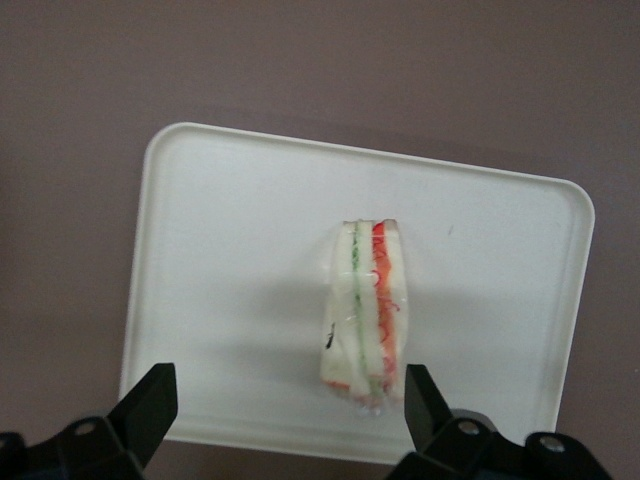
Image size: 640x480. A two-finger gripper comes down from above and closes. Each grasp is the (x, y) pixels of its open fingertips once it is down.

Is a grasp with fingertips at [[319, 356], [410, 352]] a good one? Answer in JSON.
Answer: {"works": true}

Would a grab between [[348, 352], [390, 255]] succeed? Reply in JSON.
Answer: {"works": false, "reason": "finger_hits_object"}

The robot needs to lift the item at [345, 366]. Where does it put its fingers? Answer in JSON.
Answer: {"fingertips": [[316, 298], [421, 311]]}

